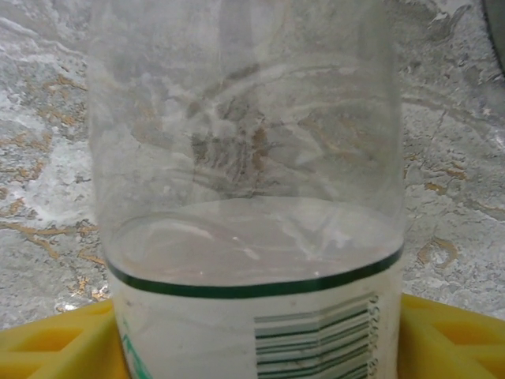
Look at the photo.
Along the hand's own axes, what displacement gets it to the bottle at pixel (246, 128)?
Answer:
Left: 3 mm, up: 47 mm, forward: 29 mm.
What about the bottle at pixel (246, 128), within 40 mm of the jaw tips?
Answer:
Nope.
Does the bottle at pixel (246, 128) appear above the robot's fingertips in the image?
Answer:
Yep.
